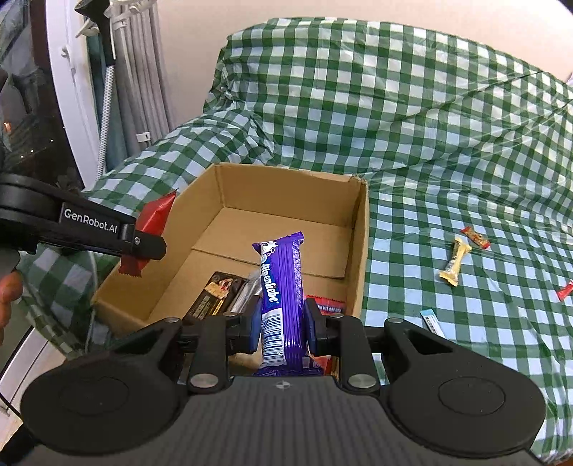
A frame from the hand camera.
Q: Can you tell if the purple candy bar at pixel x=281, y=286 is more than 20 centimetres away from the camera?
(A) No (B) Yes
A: (A) No
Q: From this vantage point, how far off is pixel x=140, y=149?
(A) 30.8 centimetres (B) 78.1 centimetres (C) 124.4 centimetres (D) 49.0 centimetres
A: (B) 78.1 centimetres
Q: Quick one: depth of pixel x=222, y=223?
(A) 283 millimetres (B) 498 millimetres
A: (B) 498 millimetres
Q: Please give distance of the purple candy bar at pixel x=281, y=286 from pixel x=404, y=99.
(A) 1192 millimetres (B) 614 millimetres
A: (B) 614 millimetres
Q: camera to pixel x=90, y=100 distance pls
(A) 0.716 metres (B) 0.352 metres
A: (A) 0.716 metres
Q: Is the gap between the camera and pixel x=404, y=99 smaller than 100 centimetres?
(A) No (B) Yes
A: (B) Yes
